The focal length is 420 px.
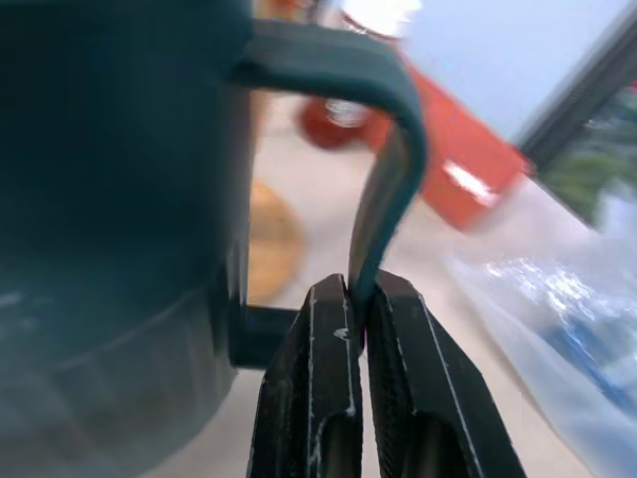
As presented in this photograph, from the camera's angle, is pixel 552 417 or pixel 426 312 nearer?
pixel 426 312

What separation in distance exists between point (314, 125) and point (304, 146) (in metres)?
0.020

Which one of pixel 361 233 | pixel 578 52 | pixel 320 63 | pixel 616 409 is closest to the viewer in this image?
pixel 320 63

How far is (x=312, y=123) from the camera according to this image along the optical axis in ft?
1.224

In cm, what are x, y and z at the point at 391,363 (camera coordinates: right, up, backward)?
(1.2, -2.0, -6.8)

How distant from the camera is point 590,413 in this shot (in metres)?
0.261

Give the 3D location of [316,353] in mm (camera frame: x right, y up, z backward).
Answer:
(0, -18, -67)

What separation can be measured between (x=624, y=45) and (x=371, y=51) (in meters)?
0.658

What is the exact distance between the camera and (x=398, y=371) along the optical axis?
0.066 meters

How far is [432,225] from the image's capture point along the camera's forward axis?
0.365 m

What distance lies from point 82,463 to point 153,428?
0.60 inches

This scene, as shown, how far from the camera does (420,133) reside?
0.213 ft

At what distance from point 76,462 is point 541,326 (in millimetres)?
267

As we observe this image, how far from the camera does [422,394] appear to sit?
0.200 ft

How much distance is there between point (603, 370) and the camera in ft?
0.830

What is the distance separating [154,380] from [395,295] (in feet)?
0.161

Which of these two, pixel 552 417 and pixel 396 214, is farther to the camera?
pixel 552 417

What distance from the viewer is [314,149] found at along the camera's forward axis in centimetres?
37.9

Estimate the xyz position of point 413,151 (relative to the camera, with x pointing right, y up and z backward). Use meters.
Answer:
(0.015, 0.014, -0.066)

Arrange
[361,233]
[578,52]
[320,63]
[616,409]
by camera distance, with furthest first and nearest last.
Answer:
[578,52]
[616,409]
[361,233]
[320,63]

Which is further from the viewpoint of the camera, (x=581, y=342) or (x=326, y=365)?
(x=581, y=342)

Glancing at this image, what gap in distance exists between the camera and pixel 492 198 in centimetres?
34.5
